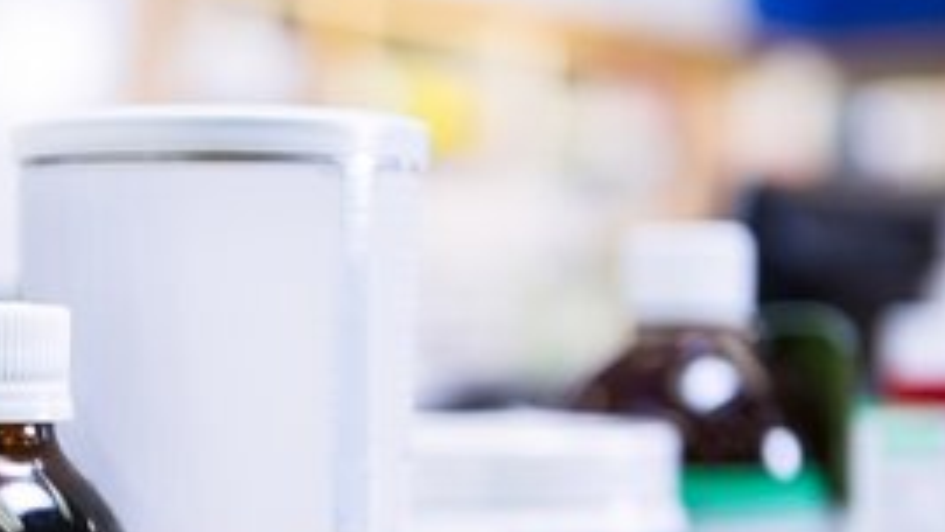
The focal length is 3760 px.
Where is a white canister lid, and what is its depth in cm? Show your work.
Position in the image: (229, 134)
Opposite edges: (15, 134), (425, 134)
Apparent span = 425 - 15 = 410 px
Actual span ≈ 8.0 cm
Distance = focal length × actual span / apparent span = 3760 × 8.0 / 410 = 73.4 cm
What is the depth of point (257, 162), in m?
0.731
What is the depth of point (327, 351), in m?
0.737
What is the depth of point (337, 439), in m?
0.738
